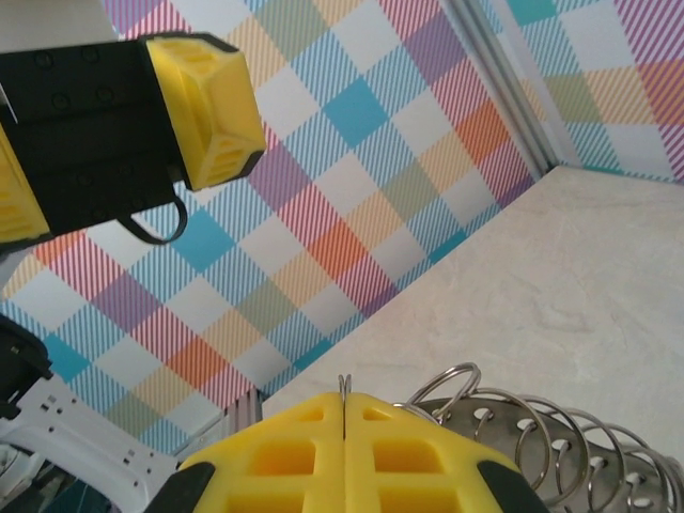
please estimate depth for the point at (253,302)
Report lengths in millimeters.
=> 790 mm
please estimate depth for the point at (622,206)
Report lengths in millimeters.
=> 586 mm
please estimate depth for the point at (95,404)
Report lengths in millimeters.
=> 791 mm
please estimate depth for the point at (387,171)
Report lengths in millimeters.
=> 766 mm
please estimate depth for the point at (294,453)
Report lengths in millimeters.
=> 71 mm
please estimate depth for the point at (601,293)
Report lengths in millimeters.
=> 501 mm
